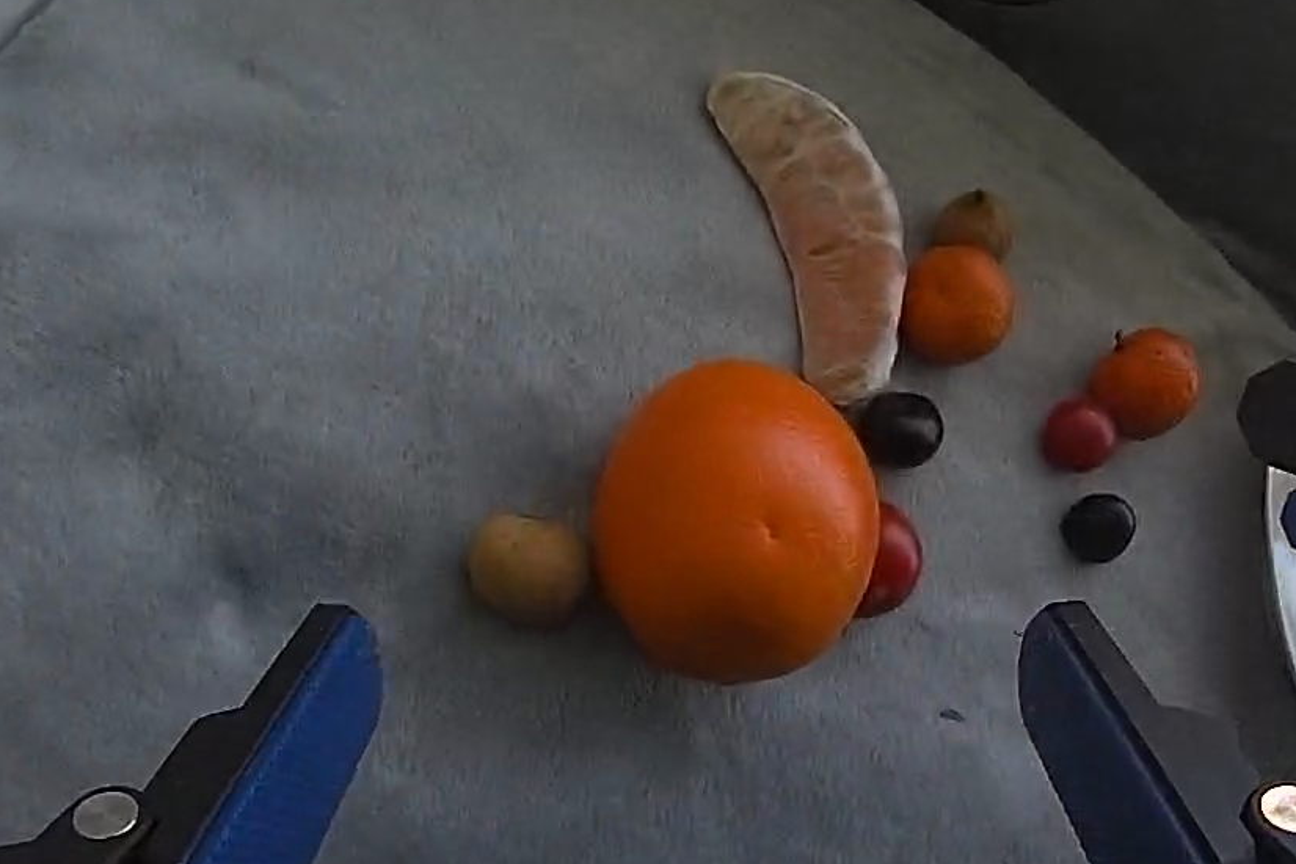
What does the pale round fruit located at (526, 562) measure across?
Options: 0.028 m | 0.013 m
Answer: 0.028 m
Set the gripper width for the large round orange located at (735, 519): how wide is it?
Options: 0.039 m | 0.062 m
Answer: 0.062 m
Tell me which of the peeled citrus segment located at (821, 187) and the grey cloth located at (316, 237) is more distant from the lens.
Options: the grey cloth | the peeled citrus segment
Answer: the peeled citrus segment
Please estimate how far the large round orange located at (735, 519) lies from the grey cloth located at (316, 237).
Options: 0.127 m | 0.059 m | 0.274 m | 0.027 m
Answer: 0.127 m
